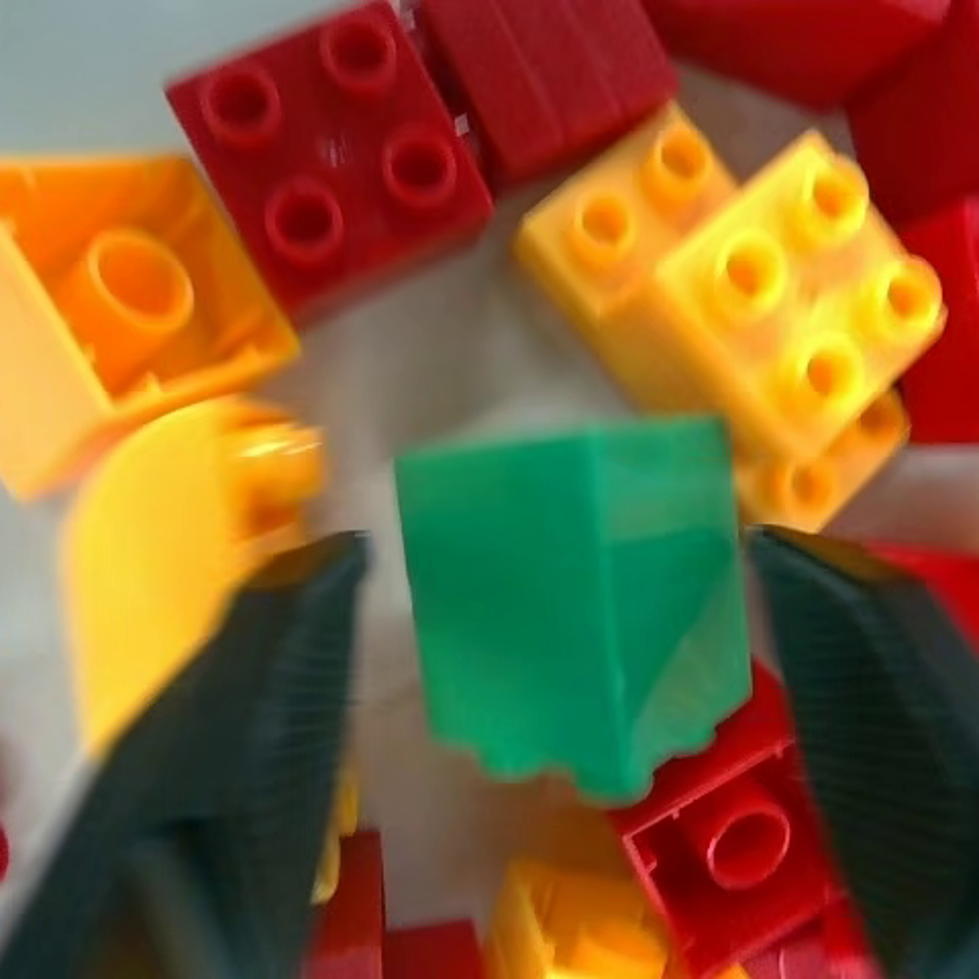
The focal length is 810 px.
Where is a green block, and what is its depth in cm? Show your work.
Position in the image: (578, 570)
Edge pixels: (558, 433), (605, 799)
Size in the image = √((605 − 558)² + (799 − 433)²) = 369 px
Physical size ≈ 4.0 cm
Distance from the camera = focal length × physical size ÷ size in the image = 810 × 4.0 ÷ 369 = 8.8 cm
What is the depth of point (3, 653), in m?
0.12
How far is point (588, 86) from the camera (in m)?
0.10
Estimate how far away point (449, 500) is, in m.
0.10
